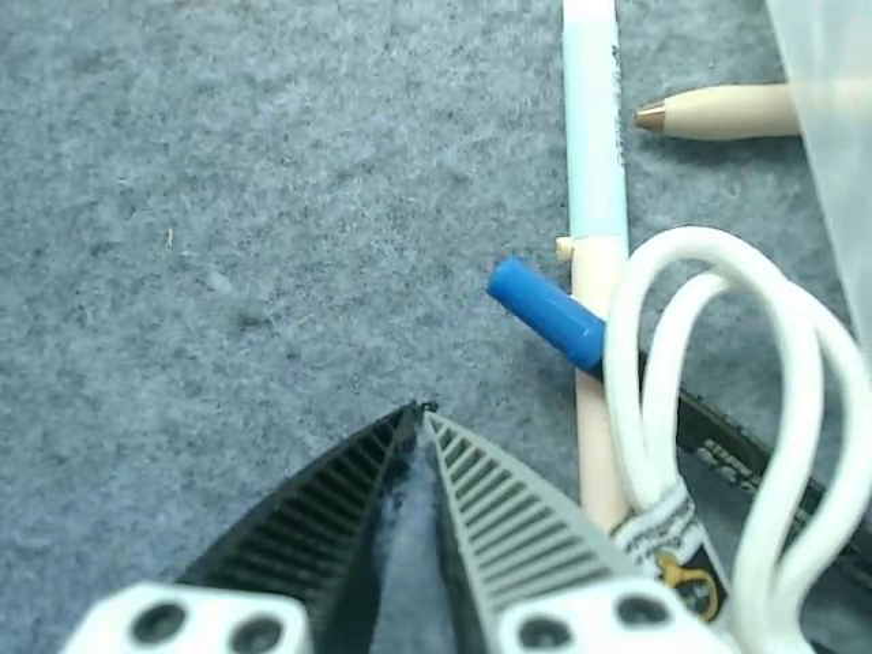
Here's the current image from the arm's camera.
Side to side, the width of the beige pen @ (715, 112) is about 11mm.
